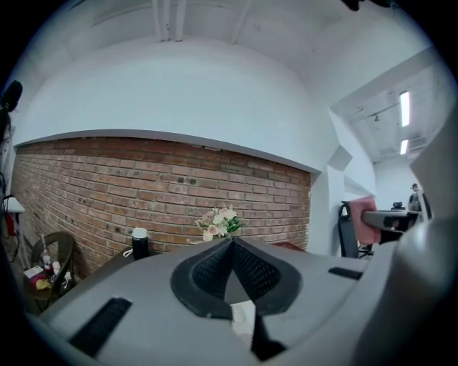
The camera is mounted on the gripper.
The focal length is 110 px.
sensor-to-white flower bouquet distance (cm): 41
